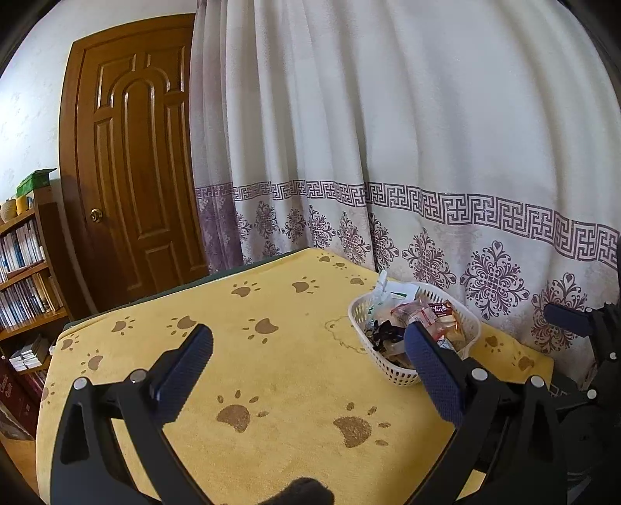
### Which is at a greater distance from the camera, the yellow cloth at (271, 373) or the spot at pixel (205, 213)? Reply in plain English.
The spot at pixel (205, 213), I'd say.

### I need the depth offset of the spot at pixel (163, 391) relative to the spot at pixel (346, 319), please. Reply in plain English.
Around -34.7 cm, I think.

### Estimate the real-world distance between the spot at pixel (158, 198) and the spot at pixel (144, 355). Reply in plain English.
That's roughly 101.5 cm.

